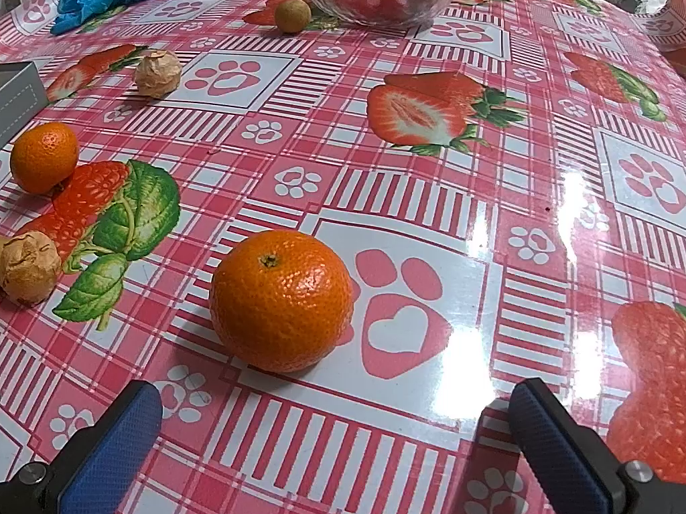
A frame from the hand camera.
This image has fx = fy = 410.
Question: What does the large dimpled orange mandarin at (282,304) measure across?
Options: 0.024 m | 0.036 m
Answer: 0.036 m

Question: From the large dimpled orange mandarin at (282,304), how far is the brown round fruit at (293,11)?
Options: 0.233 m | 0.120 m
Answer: 0.233 m

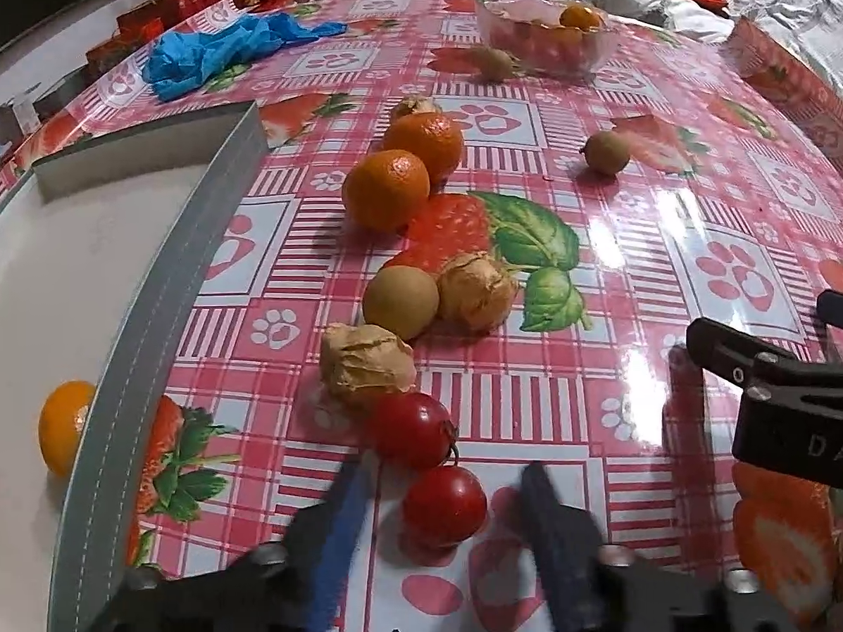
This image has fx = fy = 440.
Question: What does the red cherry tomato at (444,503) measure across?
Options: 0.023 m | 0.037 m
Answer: 0.023 m

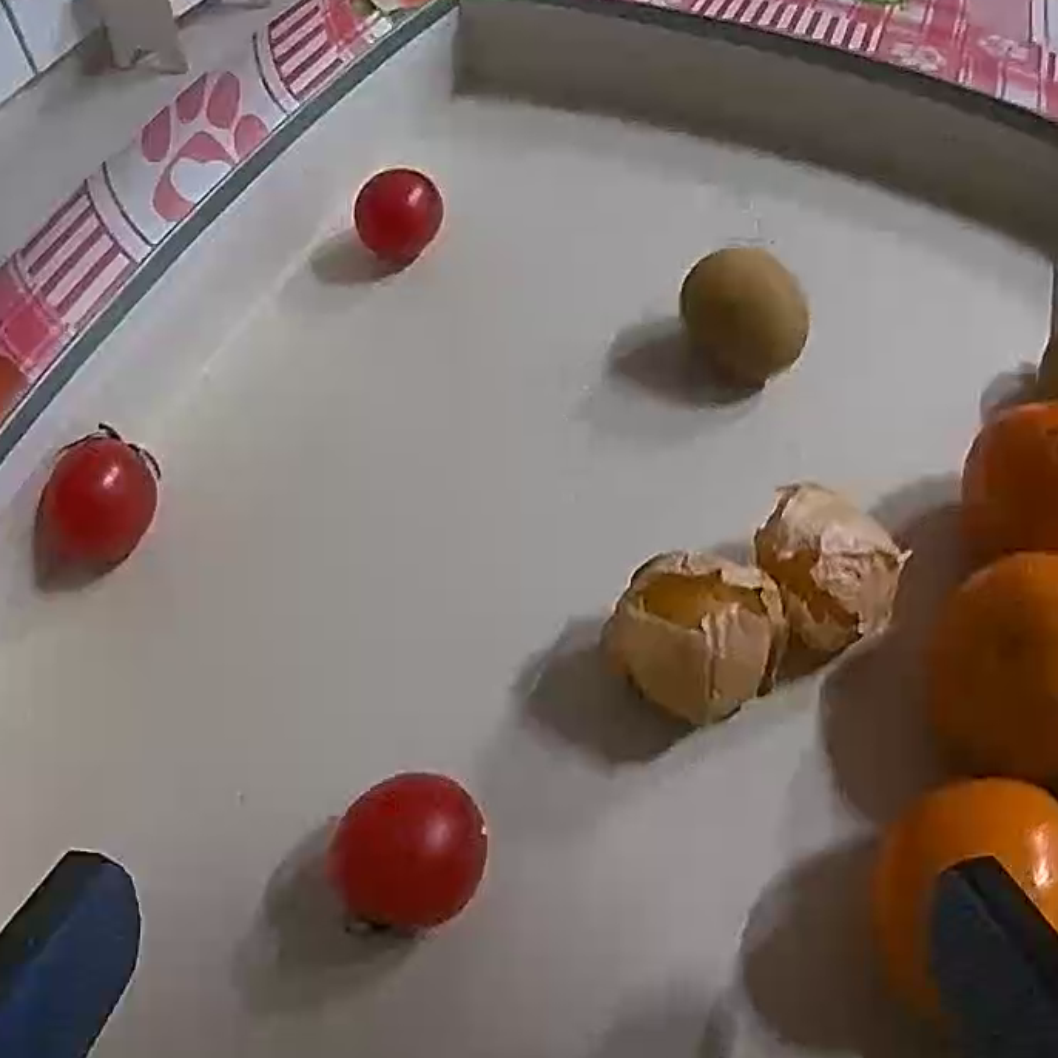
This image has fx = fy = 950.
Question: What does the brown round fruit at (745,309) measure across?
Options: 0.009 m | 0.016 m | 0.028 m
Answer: 0.028 m

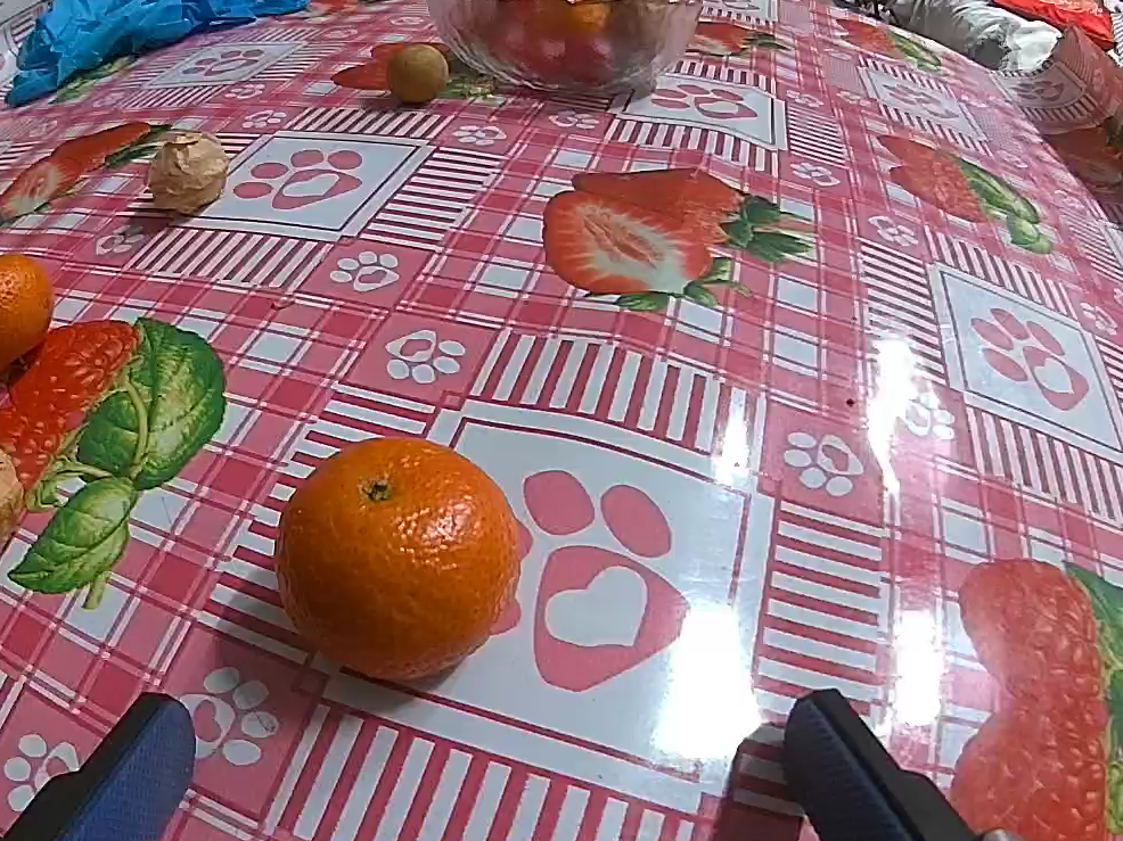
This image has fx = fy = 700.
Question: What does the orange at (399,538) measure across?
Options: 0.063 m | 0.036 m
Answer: 0.036 m

